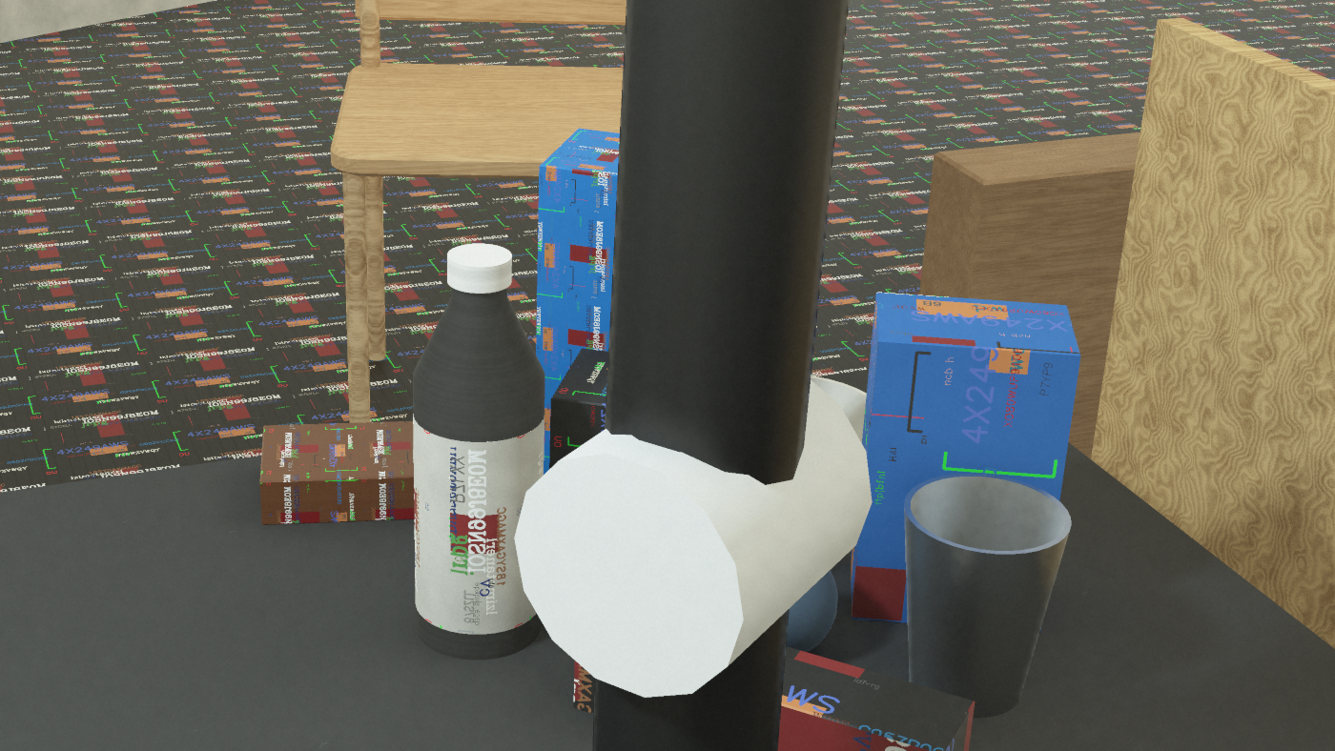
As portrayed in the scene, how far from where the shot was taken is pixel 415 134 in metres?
2.537

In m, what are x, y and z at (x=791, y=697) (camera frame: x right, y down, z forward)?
(0.056, 0.145, 0.883)

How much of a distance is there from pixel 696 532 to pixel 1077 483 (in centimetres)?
56.4

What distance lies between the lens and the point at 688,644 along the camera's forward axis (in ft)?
2.201

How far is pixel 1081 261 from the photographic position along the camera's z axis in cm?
225.6

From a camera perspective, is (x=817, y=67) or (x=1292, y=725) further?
(x=1292, y=725)

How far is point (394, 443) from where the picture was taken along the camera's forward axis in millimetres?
1113

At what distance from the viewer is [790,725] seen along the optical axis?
2.886 feet

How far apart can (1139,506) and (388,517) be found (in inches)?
17.04

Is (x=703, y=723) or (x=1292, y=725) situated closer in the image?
(x=703, y=723)

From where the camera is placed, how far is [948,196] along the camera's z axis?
223.1cm

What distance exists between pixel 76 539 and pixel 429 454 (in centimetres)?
24.7

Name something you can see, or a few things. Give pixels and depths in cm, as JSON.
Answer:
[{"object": "cup", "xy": [979, 590], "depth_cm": 90.0}, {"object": "bottle", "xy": [475, 463], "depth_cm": 92.0}]

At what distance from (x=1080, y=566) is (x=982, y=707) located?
0.168 m

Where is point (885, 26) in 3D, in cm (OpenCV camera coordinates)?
(55.0, -88.2, 494.9)

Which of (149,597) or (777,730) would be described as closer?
(777,730)

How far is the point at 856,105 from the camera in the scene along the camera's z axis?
14.165 ft

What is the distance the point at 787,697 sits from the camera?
0.882 m
